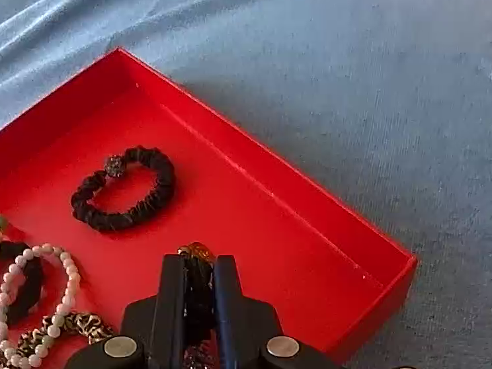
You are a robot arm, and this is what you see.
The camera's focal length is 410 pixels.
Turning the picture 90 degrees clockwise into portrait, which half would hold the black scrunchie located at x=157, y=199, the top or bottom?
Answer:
top
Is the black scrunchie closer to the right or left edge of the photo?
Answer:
left
